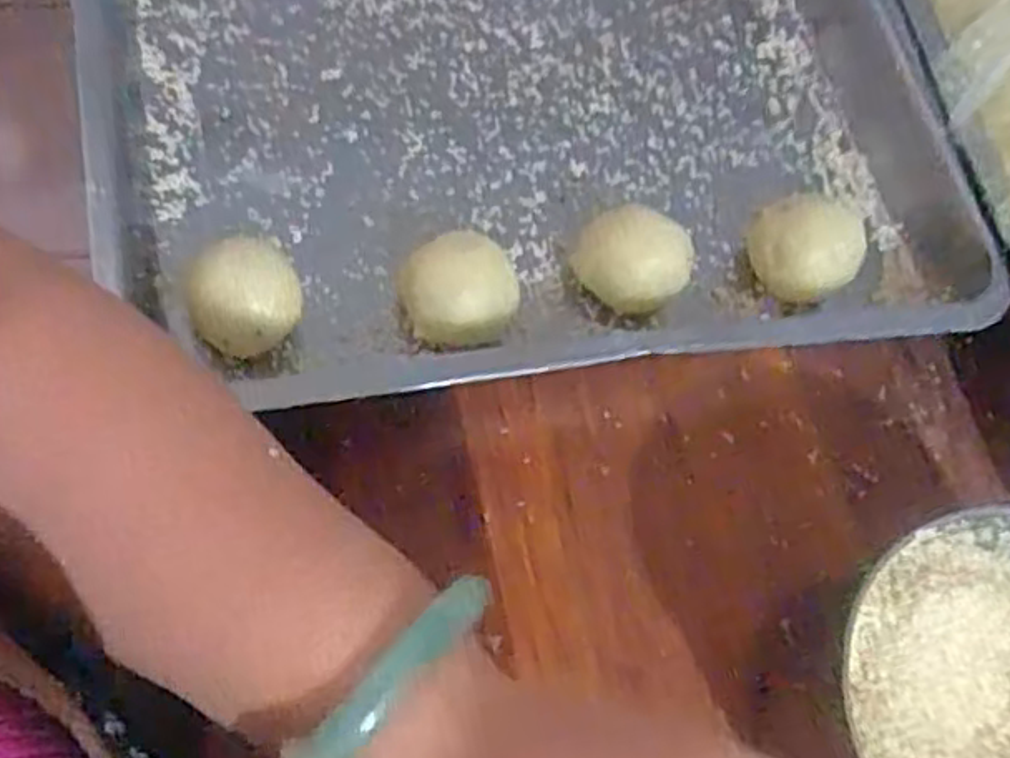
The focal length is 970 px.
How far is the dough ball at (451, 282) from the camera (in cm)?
41.7
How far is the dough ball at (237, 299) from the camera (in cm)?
40.7
